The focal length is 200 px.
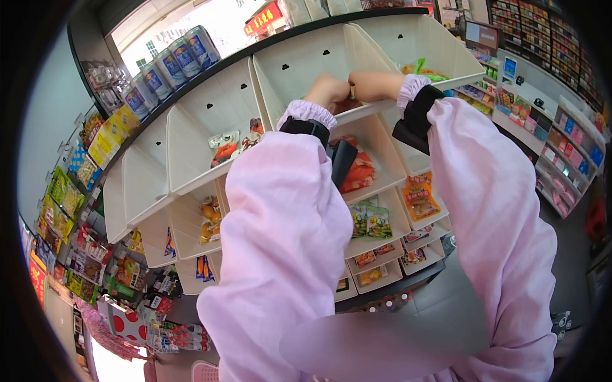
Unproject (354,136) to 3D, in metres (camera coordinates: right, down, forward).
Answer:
(0.152, -0.172, 0.590)

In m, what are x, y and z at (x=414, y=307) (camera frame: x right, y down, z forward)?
(0.730, 0.813, 1.029)

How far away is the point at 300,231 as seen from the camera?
0.13 metres

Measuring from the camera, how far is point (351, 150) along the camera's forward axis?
0.24 metres

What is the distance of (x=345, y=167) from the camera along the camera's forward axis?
9.31 inches

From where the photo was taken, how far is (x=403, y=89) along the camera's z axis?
17.4 centimetres

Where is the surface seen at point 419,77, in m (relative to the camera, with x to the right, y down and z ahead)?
(0.129, -0.131, 0.170)

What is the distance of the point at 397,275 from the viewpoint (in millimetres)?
810

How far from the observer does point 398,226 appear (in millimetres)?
547

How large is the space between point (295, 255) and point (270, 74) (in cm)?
44.8

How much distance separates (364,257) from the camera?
0.73 meters

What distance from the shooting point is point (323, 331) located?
0.13 m

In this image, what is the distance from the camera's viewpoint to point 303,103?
0.21 metres

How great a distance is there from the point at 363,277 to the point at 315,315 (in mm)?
850

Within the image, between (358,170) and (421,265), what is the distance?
2.319ft
